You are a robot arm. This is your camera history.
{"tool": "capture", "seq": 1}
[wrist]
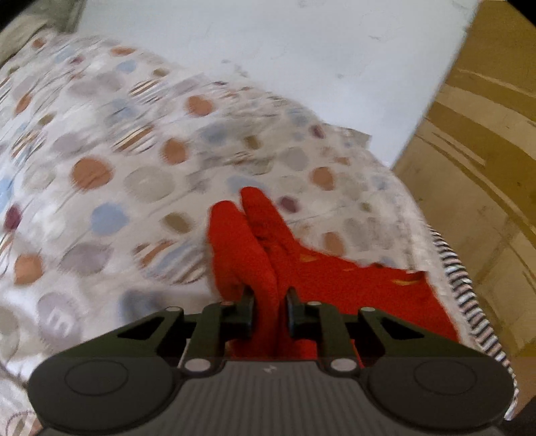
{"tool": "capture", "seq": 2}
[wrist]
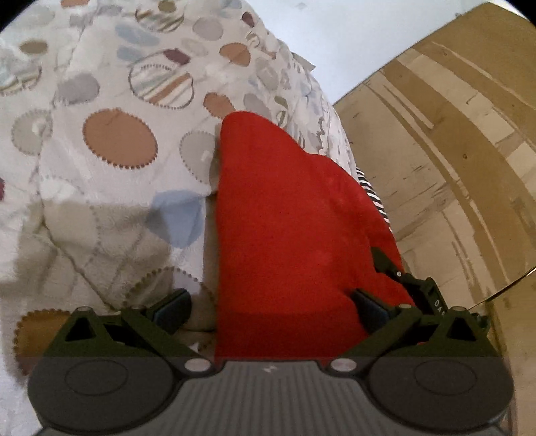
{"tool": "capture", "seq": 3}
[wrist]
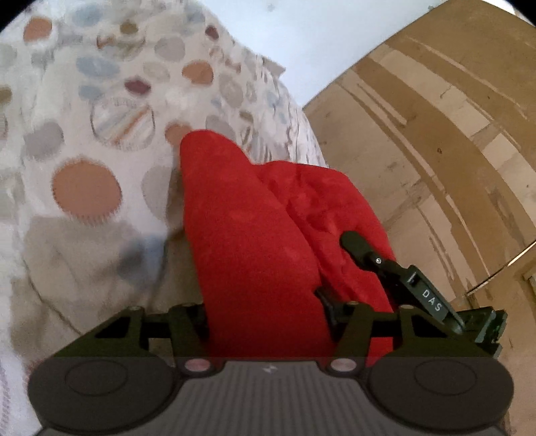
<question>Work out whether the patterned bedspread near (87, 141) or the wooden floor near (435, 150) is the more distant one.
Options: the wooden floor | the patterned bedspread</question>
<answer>the wooden floor</answer>
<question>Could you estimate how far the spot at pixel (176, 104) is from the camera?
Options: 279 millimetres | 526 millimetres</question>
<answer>279 millimetres</answer>
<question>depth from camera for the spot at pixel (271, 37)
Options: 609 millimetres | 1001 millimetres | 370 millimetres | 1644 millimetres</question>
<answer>1001 millimetres</answer>
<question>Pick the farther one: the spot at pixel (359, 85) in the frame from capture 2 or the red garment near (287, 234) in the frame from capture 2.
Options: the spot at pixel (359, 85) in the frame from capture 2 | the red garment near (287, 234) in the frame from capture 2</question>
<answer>the spot at pixel (359, 85) in the frame from capture 2</answer>
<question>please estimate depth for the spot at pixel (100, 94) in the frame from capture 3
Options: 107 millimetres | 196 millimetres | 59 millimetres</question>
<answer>196 millimetres</answer>
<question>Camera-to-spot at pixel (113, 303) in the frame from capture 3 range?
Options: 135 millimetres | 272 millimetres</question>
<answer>135 millimetres</answer>
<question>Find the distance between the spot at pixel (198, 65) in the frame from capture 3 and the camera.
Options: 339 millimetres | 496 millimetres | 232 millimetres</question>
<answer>339 millimetres</answer>
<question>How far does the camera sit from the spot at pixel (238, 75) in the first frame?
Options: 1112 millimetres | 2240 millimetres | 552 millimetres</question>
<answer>1112 millimetres</answer>
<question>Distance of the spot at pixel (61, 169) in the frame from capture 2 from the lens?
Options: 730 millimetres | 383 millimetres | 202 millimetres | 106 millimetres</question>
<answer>106 millimetres</answer>
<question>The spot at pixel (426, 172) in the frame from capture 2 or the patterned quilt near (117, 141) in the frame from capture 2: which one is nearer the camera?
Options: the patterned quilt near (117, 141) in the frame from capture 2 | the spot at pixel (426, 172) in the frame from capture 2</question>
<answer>the patterned quilt near (117, 141) in the frame from capture 2</answer>
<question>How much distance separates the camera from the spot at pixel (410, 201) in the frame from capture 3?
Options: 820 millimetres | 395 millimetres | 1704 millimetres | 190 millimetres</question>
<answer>820 millimetres</answer>
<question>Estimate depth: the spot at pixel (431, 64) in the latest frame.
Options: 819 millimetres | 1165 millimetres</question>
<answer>819 millimetres</answer>
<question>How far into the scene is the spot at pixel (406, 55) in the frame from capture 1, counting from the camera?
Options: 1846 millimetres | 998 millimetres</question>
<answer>998 millimetres</answer>
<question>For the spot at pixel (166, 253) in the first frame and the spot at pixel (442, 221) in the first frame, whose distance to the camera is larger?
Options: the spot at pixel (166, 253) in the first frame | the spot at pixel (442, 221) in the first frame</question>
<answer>the spot at pixel (442, 221) in the first frame</answer>
